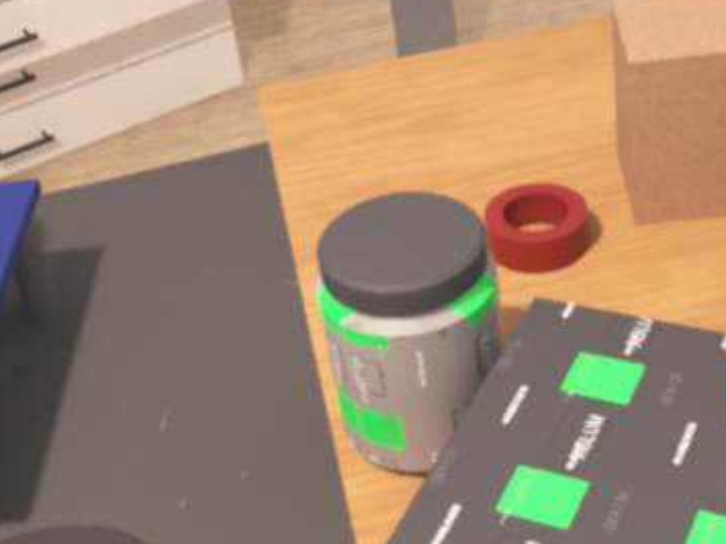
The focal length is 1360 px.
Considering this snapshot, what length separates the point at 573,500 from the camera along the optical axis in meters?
0.455

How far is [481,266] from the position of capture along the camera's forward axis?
0.515 metres

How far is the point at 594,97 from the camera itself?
30.52 inches

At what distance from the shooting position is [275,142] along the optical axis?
30.89 inches

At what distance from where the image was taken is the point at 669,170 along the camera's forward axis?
65.2cm

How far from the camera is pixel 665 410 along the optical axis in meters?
0.483

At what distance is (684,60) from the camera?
2.022 ft

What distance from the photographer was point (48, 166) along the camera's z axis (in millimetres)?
2280
